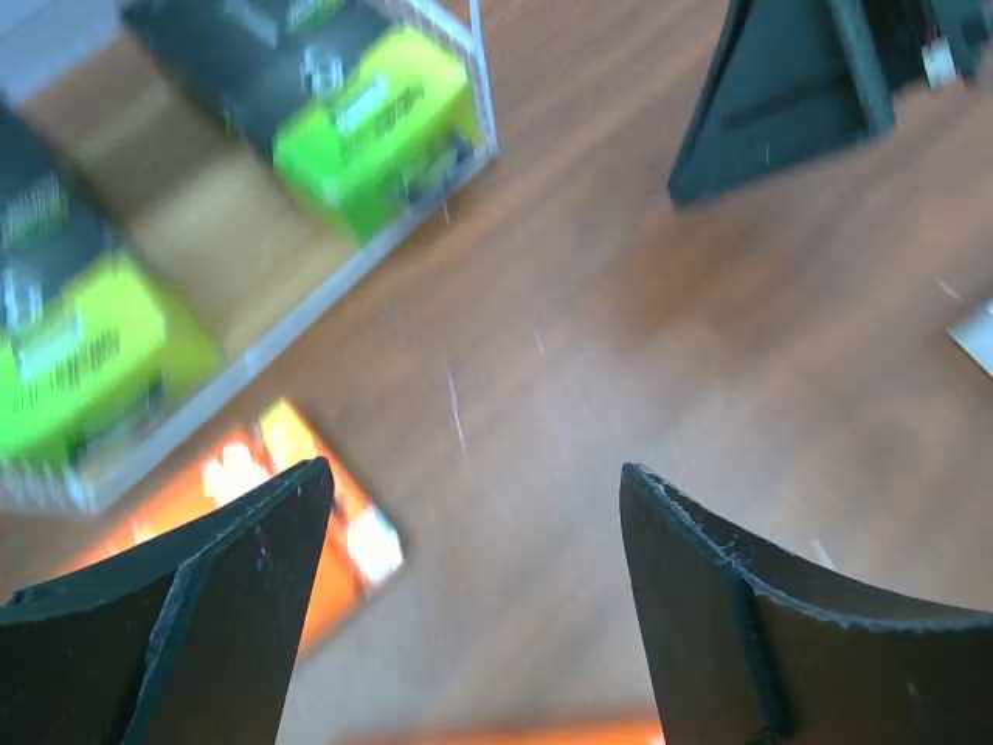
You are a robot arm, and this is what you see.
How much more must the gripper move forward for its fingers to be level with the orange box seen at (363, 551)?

4.9cm

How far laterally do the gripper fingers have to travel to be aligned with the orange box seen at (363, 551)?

Left by 5.9cm

